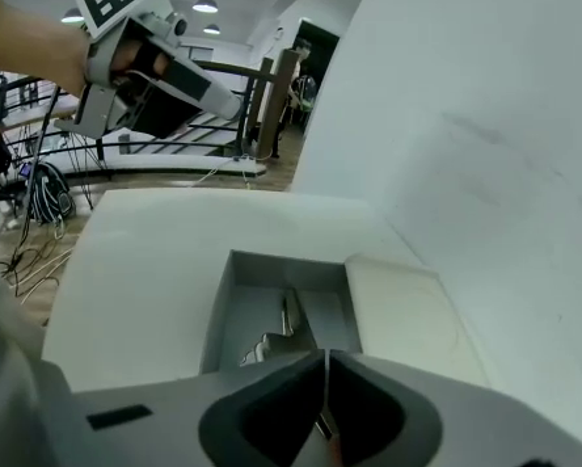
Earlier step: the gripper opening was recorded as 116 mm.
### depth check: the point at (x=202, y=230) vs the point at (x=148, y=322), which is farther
The point at (x=202, y=230).

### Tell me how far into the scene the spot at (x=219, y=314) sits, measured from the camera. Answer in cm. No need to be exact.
17 cm.

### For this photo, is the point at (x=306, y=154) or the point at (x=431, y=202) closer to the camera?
The point at (x=431, y=202).

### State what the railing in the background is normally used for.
keeping people from falling

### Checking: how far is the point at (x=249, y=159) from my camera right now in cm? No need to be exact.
231 cm.

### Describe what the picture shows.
A gripper with dark fingertips reaches towards an open grey box holding shiny metallic items on a white table, with another handheld device, cables and a railing in the background.

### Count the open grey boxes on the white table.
one

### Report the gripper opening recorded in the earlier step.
116 mm

